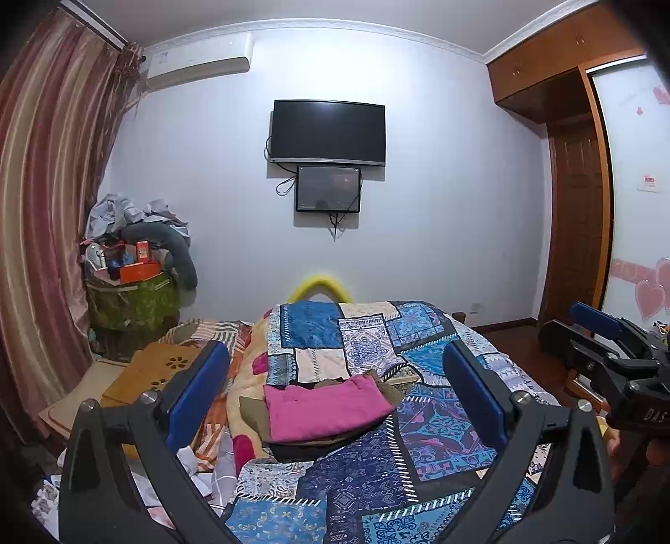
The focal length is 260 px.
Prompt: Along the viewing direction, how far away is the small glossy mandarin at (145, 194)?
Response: I don't see a small glossy mandarin.

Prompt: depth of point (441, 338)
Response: Roughly 2.7 ft.

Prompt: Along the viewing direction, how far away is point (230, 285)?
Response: About 5.4 ft from the camera.

